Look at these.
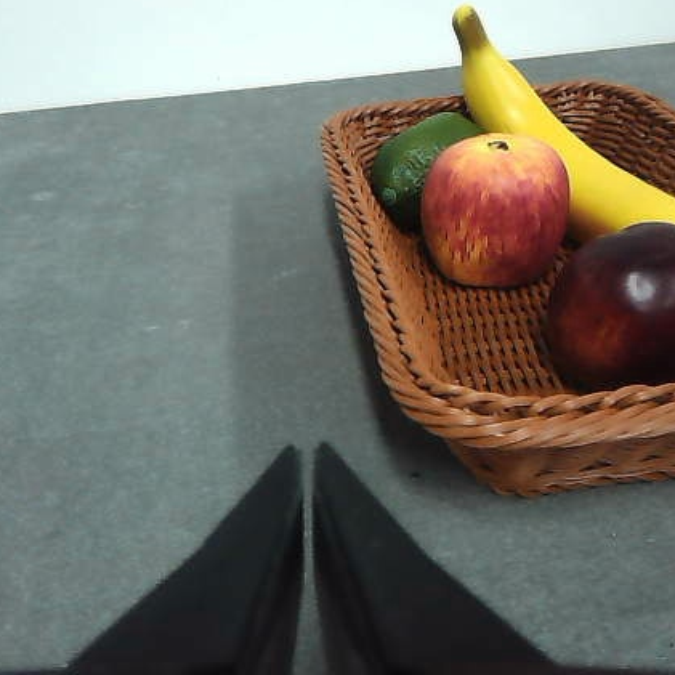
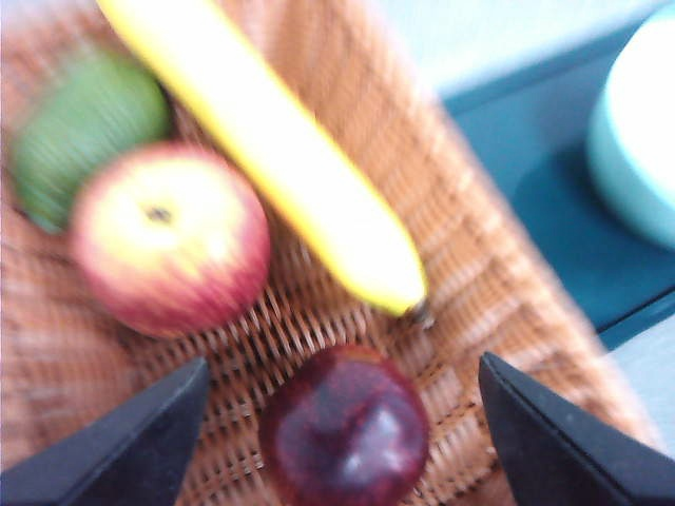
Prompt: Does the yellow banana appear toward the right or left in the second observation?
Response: Left.

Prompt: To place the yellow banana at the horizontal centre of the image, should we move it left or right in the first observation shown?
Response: Left.

